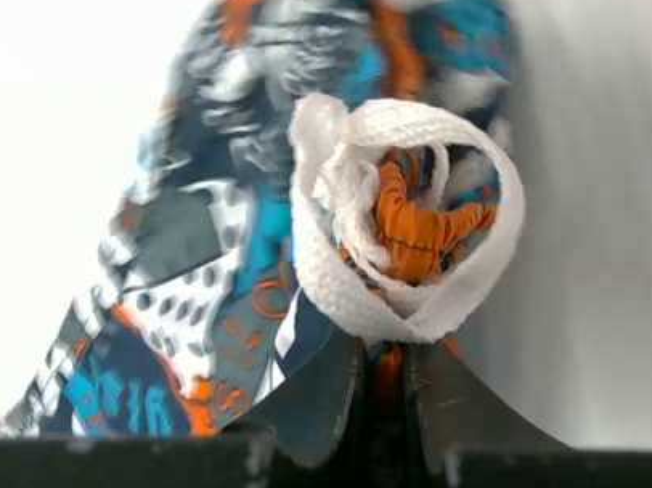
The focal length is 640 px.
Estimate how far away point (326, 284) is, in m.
0.12
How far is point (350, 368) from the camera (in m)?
0.11
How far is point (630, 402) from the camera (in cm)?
20.3
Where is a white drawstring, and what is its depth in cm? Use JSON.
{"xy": [339, 143], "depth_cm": 13.0}
